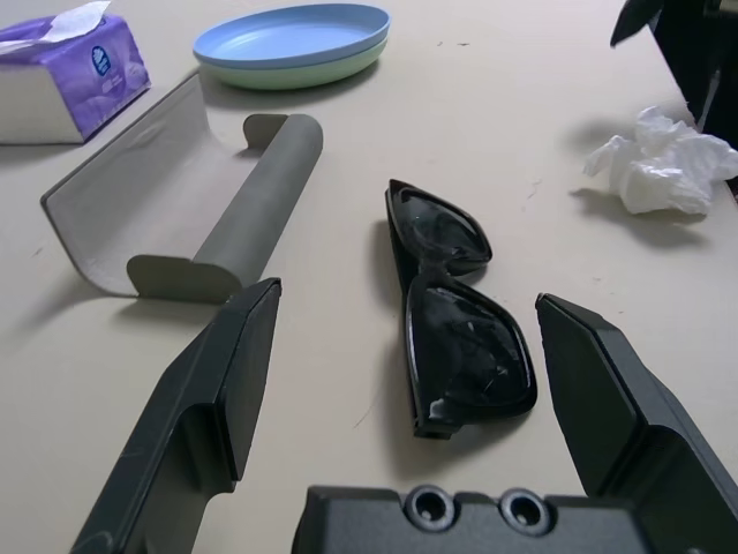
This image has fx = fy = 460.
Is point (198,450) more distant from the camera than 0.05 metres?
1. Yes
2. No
1
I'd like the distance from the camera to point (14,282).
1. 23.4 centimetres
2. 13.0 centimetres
1
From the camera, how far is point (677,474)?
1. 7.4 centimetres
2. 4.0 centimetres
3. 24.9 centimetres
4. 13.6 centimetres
1
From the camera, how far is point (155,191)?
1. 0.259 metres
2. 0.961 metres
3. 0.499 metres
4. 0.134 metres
1
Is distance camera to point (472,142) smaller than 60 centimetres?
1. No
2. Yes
2
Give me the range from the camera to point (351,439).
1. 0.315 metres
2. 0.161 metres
2
